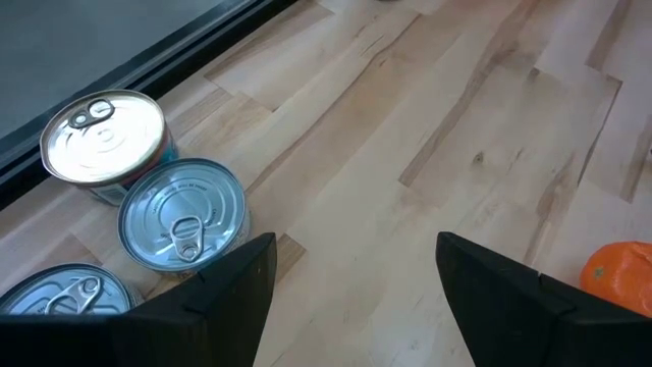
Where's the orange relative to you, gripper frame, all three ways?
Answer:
17.6 cm to the right / 6.8 cm down / 8.4 cm forward.
